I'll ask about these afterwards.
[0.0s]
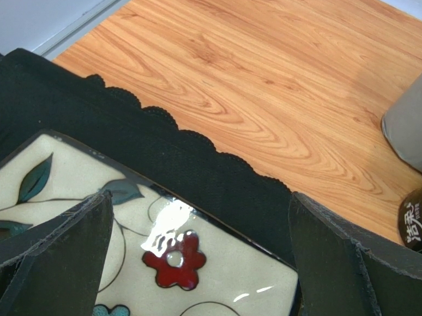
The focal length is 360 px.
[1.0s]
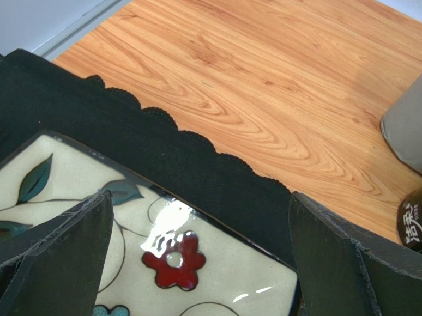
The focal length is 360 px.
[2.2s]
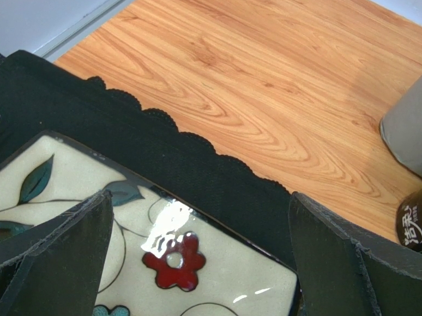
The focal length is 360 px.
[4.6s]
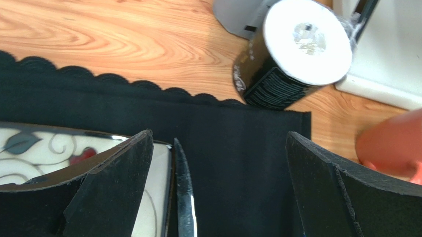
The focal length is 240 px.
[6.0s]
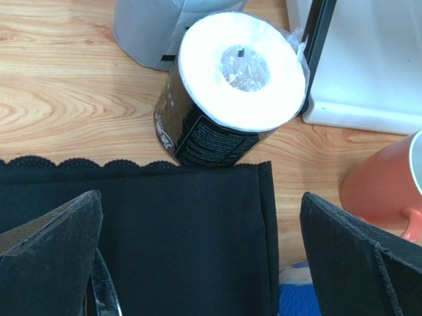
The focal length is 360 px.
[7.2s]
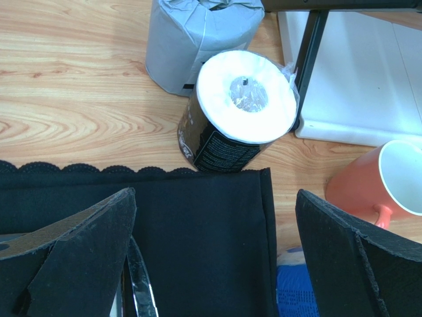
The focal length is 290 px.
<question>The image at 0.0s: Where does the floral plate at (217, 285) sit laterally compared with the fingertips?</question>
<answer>1.1 centimetres right</answer>
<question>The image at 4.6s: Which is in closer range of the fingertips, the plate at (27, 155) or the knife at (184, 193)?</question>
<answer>The knife</answer>
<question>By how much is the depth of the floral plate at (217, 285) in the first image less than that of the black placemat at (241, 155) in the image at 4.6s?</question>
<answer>5.4 centimetres</answer>
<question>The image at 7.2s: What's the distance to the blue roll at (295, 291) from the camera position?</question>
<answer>Approximately 27.4 centimetres</answer>
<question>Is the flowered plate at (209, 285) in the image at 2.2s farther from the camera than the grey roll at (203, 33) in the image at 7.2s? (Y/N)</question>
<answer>N</answer>
